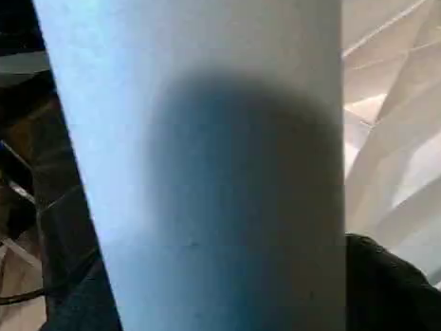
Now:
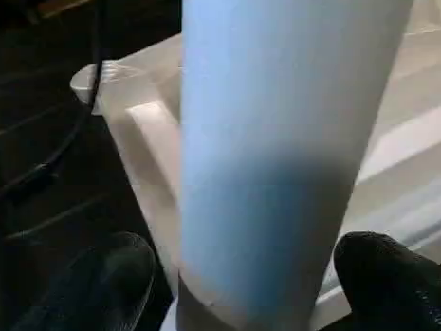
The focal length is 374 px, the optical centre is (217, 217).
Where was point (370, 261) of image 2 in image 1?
on the gripper
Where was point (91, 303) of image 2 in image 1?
on the gripper
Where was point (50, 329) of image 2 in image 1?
on the gripper
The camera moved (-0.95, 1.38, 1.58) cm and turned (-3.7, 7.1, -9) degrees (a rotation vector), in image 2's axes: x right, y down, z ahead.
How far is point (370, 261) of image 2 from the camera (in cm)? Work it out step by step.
Same point in image 1: it moves with the camera, so can't triangulate
Depth by eye ≈ 8.5 cm
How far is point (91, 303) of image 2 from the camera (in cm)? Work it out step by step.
Same point in image 1: it moves with the camera, so can't triangulate
Depth by eye ≈ 7.0 cm
